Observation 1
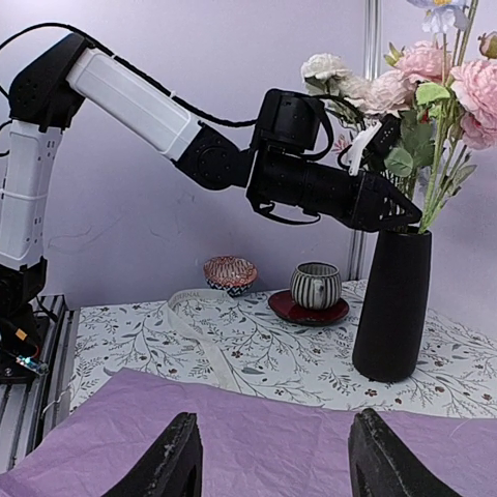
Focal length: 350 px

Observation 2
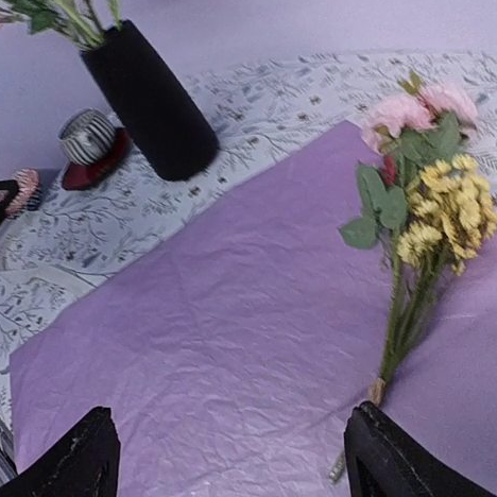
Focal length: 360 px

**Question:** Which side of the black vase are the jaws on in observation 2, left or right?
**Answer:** Right.

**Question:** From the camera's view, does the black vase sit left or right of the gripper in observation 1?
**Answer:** Right.

